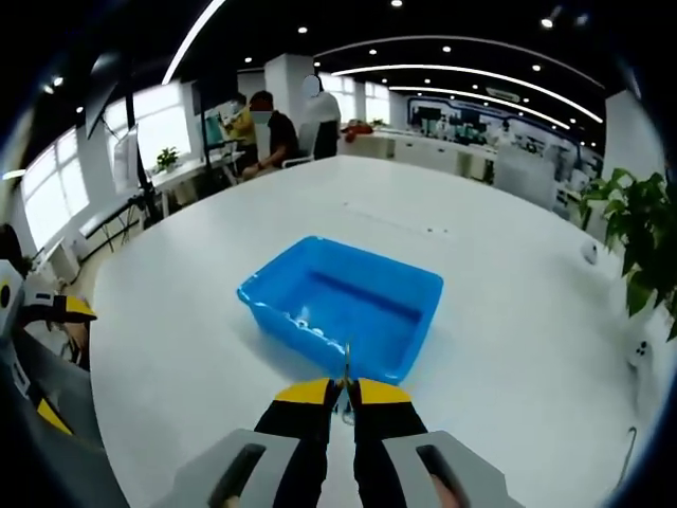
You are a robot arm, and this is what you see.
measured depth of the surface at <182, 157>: 297.2 cm
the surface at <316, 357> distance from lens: 18.4 cm
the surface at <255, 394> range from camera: 16.4 cm
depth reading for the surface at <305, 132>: 183.5 cm
